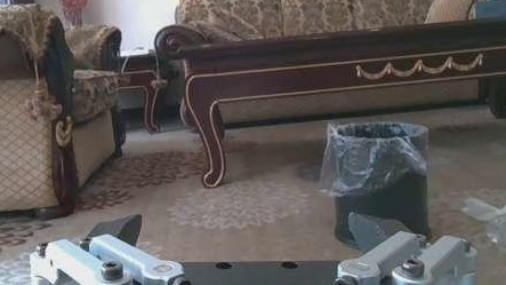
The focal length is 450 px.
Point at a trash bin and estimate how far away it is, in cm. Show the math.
Location: (375, 161)
Edges: (321, 184), (426, 183)
Apparent span = √((426 − 321)² + (184 − 183)²) = 105 px
True span ≈ 23.2 cm
Distance from the camera = focal length × true span ÷ apparent span = 450 × 23.2 ÷ 105 = 99.4 cm
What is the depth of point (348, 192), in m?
1.03
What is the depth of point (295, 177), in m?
1.65
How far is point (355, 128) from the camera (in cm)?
117.9
